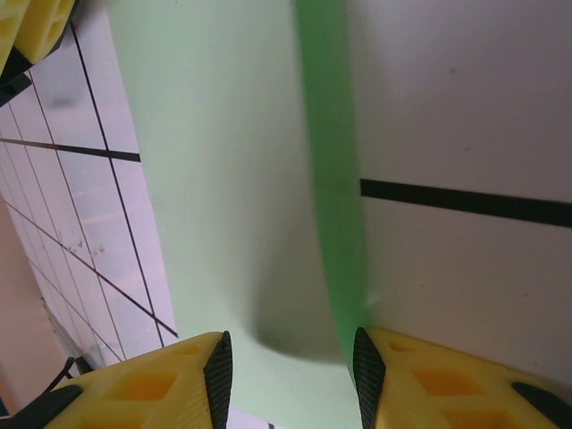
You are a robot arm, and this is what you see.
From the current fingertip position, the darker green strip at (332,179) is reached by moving 1 centimeter right, 4 centimeters up and 1 centimeter forward.
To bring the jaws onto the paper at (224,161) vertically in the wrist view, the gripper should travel 4 centimeters up.
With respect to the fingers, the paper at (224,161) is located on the left.
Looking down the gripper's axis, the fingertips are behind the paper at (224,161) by 4 centimeters.
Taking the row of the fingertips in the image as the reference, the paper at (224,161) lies above it.
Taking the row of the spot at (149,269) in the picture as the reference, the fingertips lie below it.
